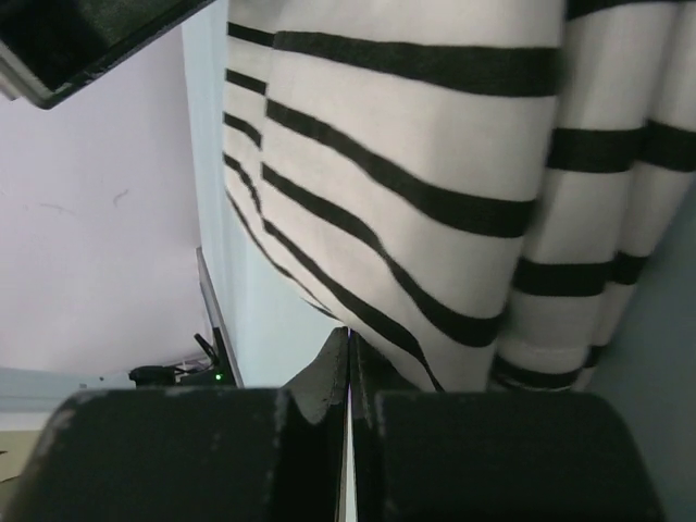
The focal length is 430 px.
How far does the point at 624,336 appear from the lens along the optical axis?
0.286 feet

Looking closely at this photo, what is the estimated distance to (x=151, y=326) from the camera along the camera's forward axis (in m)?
0.857

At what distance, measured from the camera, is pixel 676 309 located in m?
0.077

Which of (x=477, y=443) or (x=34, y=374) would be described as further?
(x=34, y=374)

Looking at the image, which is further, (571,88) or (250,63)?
(250,63)

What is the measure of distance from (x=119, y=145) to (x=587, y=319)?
70.9 centimetres

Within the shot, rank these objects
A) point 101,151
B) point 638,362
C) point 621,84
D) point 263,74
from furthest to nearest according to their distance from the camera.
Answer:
point 101,151 > point 263,74 > point 638,362 > point 621,84

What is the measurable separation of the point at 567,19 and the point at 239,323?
0.528 meters

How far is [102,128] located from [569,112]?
0.698 meters

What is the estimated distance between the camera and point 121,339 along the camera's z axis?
84.3 centimetres

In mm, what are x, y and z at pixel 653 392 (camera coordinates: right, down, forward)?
(60, 28, 83)

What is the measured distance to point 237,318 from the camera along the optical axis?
548 millimetres

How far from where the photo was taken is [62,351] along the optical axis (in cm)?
79.5

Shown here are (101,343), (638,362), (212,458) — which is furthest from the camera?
(101,343)

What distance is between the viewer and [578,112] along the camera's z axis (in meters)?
0.066

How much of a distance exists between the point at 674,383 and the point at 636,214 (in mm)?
35

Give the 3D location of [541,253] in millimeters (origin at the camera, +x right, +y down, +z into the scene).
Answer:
(34, -1, 77)

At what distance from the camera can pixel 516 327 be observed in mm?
88

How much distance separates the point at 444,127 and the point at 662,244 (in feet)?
0.158

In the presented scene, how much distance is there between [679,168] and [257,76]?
0.134 meters

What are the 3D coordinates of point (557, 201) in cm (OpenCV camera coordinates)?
(3.5, -1.0, 7.2)

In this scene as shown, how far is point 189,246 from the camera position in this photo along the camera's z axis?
0.781 m

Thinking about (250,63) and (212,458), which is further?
(250,63)
